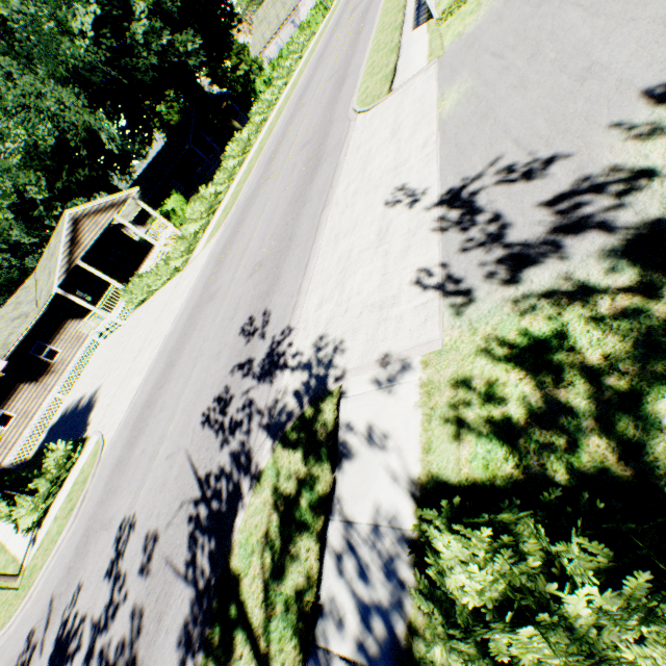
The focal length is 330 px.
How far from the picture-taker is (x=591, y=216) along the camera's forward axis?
3.99m

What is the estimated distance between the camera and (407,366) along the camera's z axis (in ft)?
15.0

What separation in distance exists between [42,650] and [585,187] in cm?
1370

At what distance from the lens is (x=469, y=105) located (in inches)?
287

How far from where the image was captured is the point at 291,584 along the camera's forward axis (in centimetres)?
403

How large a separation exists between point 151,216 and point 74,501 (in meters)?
36.9

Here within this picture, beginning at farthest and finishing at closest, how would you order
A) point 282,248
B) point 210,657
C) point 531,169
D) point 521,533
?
point 282,248 → point 531,169 → point 210,657 → point 521,533

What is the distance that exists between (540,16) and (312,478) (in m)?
10.4

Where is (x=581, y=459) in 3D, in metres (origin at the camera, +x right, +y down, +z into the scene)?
(2.15, 1.09, 2.88)

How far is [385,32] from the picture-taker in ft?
52.5

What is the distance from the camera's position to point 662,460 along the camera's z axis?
255cm

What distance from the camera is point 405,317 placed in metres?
5.19

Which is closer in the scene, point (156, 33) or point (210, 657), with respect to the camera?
point (210, 657)

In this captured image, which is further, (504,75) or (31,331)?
(31,331)

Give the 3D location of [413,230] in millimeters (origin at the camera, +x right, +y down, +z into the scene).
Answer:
(1513, -1923, 6246)

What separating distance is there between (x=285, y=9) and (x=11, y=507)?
274 feet

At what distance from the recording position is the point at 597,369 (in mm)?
3141

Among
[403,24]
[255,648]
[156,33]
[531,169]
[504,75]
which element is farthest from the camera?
[156,33]

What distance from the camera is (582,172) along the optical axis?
4410mm

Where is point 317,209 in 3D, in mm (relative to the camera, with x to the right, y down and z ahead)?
(-459, -3752, 10133)

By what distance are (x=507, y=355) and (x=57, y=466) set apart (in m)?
16.7

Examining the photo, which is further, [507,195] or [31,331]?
[31,331]

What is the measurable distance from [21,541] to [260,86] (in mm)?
56519
